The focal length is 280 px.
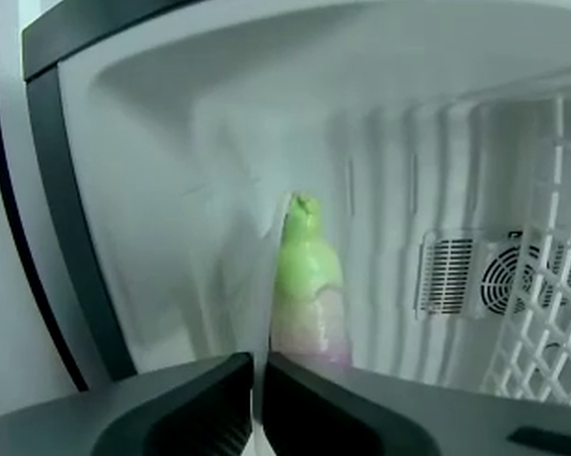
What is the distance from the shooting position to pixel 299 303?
0.12 m

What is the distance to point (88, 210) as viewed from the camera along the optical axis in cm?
7.7

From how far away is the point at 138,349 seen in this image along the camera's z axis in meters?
0.10

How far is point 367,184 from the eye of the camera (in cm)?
25.9

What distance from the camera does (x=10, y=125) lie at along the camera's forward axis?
0.08 m

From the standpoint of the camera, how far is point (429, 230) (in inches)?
10.32

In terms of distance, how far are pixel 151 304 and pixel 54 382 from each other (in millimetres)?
71

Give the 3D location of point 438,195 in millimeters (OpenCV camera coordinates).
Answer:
(144, -29, 249)

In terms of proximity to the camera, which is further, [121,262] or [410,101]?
[410,101]

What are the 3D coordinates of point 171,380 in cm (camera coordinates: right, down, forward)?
(-3.5, 4.9, 7.8)

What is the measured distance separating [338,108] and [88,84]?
201mm

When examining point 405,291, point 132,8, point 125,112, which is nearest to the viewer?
point 132,8

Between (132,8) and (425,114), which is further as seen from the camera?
(425,114)

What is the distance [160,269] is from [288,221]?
57 millimetres

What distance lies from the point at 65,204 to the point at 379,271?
27.6cm

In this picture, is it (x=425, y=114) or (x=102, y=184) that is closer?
(x=102, y=184)

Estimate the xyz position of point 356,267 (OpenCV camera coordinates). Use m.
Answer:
(0.075, 0.042, 0.290)

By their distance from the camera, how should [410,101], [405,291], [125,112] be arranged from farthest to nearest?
[405,291] > [410,101] > [125,112]

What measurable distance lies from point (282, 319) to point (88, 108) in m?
0.11

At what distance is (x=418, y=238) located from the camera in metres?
0.27

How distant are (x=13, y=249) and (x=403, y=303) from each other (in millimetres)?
325

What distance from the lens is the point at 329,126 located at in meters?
0.25

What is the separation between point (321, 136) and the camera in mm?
251
